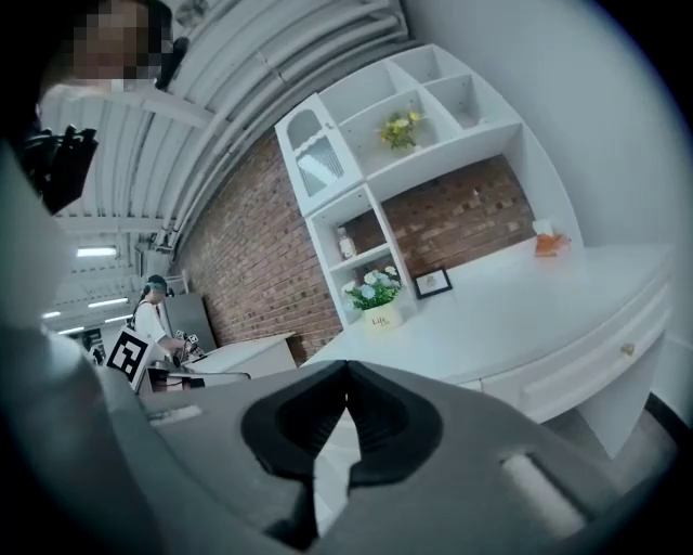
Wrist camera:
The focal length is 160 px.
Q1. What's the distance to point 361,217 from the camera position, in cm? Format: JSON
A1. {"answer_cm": 87.4}

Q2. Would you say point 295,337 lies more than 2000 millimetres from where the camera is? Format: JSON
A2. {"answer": false}

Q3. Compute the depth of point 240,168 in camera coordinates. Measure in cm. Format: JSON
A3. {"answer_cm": 129.3}

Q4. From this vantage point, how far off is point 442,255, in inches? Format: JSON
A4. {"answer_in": 29.6}

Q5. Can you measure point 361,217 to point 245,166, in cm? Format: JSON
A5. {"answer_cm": 137.2}

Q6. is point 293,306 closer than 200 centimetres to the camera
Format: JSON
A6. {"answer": true}

